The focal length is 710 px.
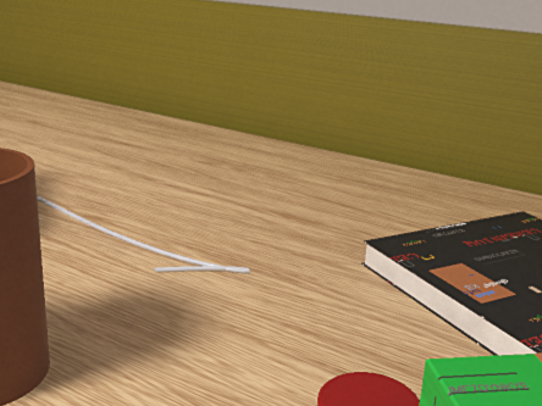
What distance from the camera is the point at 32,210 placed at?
13.03 inches

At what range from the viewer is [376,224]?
57.7 cm

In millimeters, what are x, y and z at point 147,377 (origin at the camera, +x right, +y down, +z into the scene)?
(-64, 90, 366)

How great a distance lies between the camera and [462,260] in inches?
18.68

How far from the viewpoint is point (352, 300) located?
0.454m

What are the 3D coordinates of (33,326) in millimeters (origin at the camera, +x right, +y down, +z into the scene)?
(-115, 60, 344)

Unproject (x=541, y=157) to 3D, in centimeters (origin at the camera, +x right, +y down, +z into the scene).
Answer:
(25.4, -4.2, 67.1)

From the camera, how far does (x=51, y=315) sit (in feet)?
1.379

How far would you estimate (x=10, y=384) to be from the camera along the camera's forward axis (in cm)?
33.8

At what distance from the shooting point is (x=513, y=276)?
45.5cm

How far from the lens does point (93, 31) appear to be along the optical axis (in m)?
0.944

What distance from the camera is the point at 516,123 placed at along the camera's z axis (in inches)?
26.56
